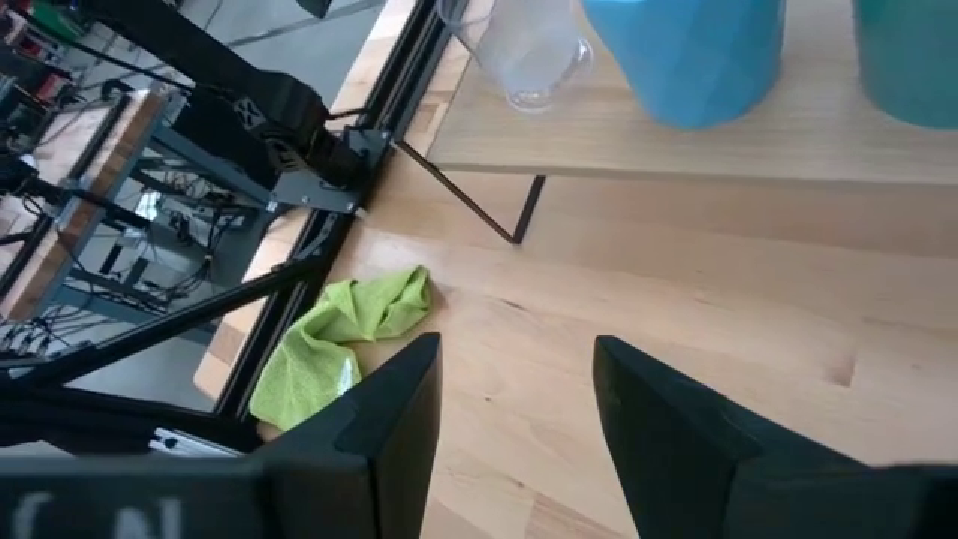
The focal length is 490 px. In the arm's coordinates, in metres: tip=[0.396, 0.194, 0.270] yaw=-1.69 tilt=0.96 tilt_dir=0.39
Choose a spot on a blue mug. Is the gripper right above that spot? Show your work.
Blue mug: at (693, 47)
Going straight down, the gripper lands at: (739, 445)
Gap right in the image ≈ 0.043 m (measured in the arm's xy plane; from this camera angle, the point appears left of the landing spot)
Gap up in the image ≈ 0.156 m
Image right, in the arm's axes = (cos(yaw), sin(yaw)) = (cos(-1.69), sin(-1.69)) = (-0.119, -0.993)
Image up, in the arm's axes = (-sin(yaw), cos(yaw)) = (0.993, -0.119)
Move = gap right * image right + gap up * image up = 0.043 * (-0.119, -0.993) + 0.156 * (0.993, -0.119) = (0.150, -0.061) m
Target = tip + move = (0.396, 0.194) + (0.150, -0.061) = (0.546, 0.133) m
Distance to move = sqrt(0.150^2 + (-0.061)^2) = 0.162 m
Lined up (within 0.02 m)? 0.162 >= 0.02, so no
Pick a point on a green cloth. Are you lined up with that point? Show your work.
Green cloth: at (364, 312)
Going straight down, the gripper lands at: (739, 445)
Gap right in the image ≈ -0.329 m
Gap up in the image ≈ 0.147 m
Image right, in the arm's axes = (cos(yaw), sin(yaw)) = (cos(-1.69), sin(-1.69)) = (-0.119, -0.993)
Image up, in the arm's axes = (-sin(yaw), cos(yaw)) = (0.993, -0.119)
Move = gap right * image right + gap up * image up = -0.329 * (-0.119, -0.993) + 0.147 * (0.993, -0.119) = (0.185, 0.309) m
Target = tip + move = (0.396, 0.194) + (0.185, 0.309) = (0.581, 0.503) m
Distance to move = sqrt(0.185^2 + 0.309^2) = 0.360 m
Lined up (within 0.02 m)? 0.360 >= 0.02, so no
